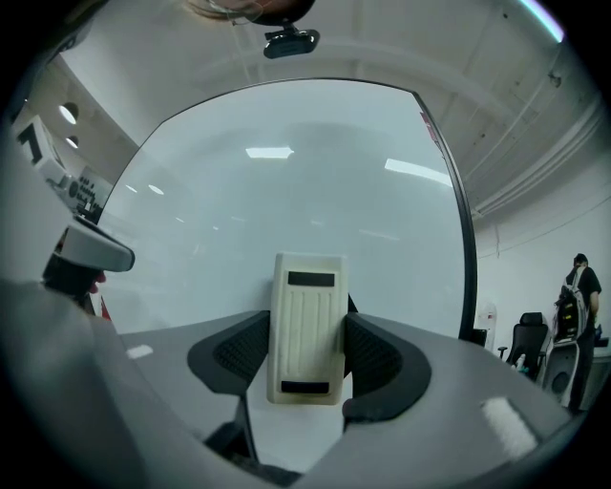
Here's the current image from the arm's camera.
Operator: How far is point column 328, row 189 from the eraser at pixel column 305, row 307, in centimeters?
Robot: Straight-line distance, point column 328, row 189 to the eraser at pixel column 305, row 307: 15.4 cm.
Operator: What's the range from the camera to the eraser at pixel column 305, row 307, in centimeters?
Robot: In this image, the depth of the eraser at pixel column 305, row 307 is roughly 9.6 cm.
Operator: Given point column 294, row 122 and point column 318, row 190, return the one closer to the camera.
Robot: Depth-wise, of point column 294, row 122 and point column 318, row 190, the nearer is point column 318, row 190.
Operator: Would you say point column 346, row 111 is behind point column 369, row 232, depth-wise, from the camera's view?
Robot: yep
